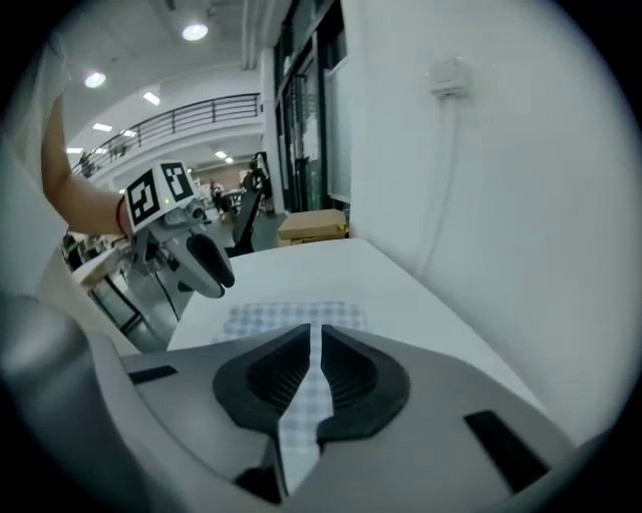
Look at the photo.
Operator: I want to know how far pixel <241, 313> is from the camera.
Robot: 29.3 centimeters
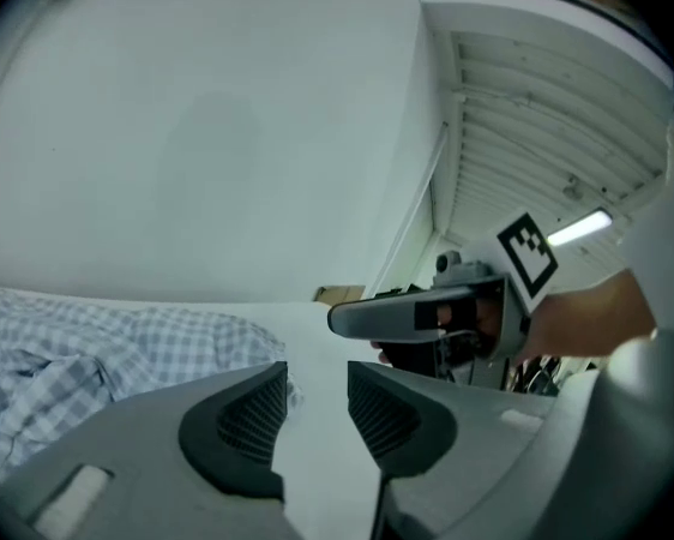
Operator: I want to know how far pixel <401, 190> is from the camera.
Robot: 115.8 centimeters
